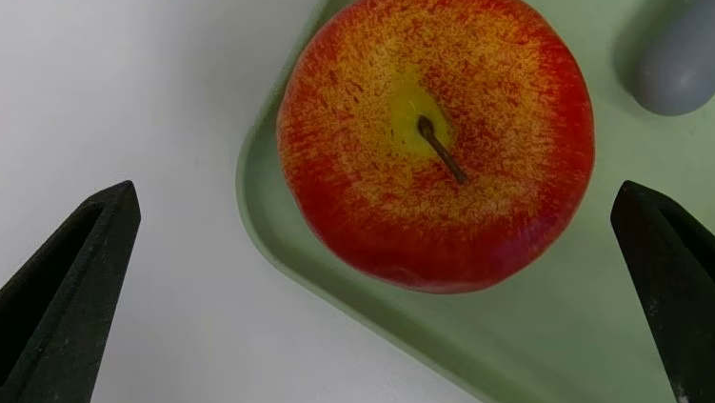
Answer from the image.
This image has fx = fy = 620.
Quick one: depth of the apple at pixel (x=436, y=132)?
A: 8.1 cm
B: 14.5 cm
B
Which sits in front relative to the camera, the surface at (x=262, y=357) or the surface at (x=358, y=103)?
A: the surface at (x=358, y=103)
B: the surface at (x=262, y=357)
A
Please identify which of the surface at (x=680, y=283) and the surface at (x=554, y=47) is nearest the camera.
A: the surface at (x=680, y=283)
B: the surface at (x=554, y=47)
A
